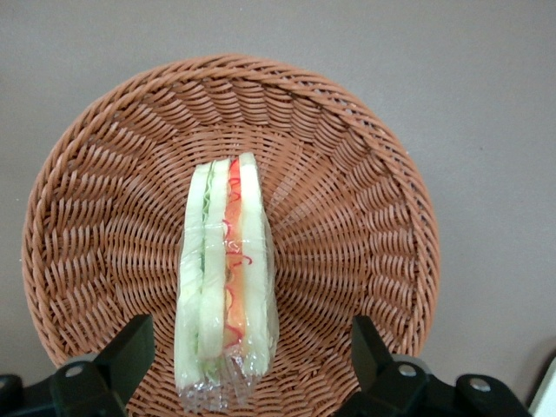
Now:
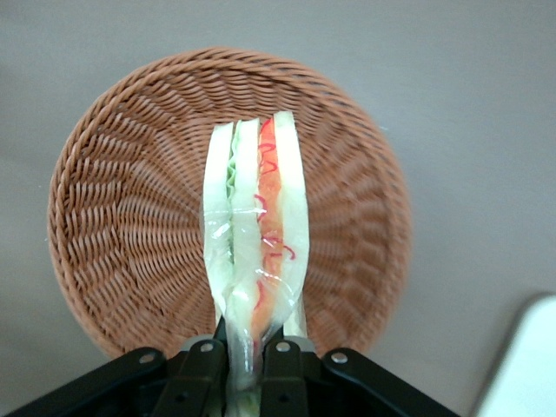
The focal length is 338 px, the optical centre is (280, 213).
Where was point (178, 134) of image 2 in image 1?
[180, 148]
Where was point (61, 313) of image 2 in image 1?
[32, 344]
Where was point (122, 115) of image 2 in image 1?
[118, 124]
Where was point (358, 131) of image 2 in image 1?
[384, 154]
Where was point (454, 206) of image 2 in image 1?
[478, 239]
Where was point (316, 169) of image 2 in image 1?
[332, 194]
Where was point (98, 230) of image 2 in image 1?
[82, 253]
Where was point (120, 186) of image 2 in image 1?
[110, 204]
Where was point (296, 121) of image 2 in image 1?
[314, 140]
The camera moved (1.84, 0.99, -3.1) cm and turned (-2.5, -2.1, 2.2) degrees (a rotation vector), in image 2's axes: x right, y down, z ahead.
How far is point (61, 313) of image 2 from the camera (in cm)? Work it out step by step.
In image 1: (32, 344)
Lens distortion: small
Without the rotation = (32, 344) rotated by (2.5, 2.1, -2.2) degrees = (59, 333)
Shift in y = 333 − 313 = 20 px
Pixels from centre = 333 − 213 = 120 px
Depth = (focal length × move down − pixels from centre × move ahead) ÷ shift = (338 × 0.99 − 120 × (-3.1)) ÷ 20 = (334.62 − (-372)) ÷ 20 = 706.62 ÷ 20 = 35.3 cm
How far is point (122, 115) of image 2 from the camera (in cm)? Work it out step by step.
In image 1: (118, 124)
Lens distortion: small
Without the rotation = (118, 124) rotated by (2.5, 2.1, -2.2) degrees = (128, 116)
Shift in x = 128 − 122 = 6 px, too small to triangulate
Depth ≈ 26.6 cm
